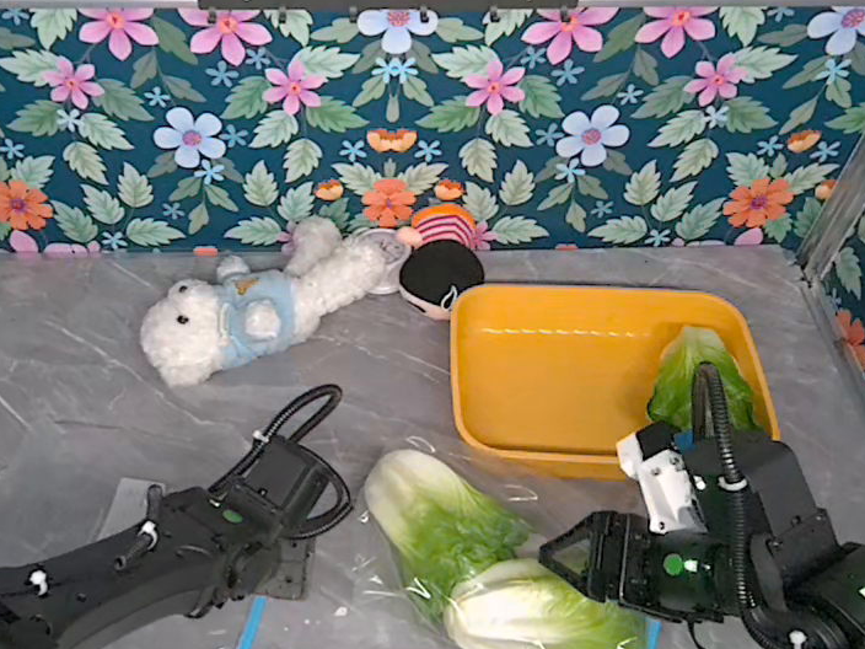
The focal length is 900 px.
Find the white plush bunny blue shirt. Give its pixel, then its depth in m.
(191, 331), 1.040 m
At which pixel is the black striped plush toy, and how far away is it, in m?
(441, 258), 1.134 m
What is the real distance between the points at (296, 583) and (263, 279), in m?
0.396
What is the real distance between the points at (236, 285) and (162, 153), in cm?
20.7
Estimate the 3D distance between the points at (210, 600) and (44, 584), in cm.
15.5
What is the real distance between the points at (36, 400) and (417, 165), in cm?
55.6
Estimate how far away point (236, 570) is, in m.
0.652
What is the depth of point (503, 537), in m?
0.858
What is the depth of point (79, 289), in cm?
120.6
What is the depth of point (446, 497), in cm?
90.2
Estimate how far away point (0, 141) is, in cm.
111.7
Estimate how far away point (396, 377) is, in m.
1.101
